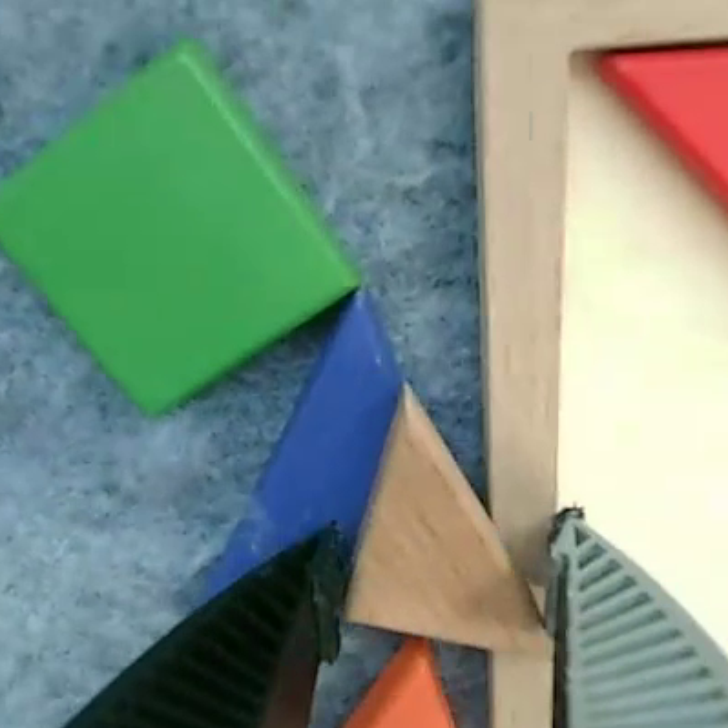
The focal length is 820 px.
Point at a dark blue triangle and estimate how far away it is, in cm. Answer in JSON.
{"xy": [316, 478], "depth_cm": 11.4}
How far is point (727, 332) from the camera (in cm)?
11.1
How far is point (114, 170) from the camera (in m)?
0.10
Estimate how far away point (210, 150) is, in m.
0.10
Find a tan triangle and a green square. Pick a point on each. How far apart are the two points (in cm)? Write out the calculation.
Tan triangle: pixel (433, 570), depth ≈ 11.4 cm
Green square: pixel (161, 227), depth ≈ 9.9 cm
Offset in the image plane ≈ 5.5 cm
Depth offset = 11.4 − 9.9 = 1.5 cm
Total distance = √(offset in the image plane² + depth offset²) = √(5.5² + 1.5²) = 5.7 cm
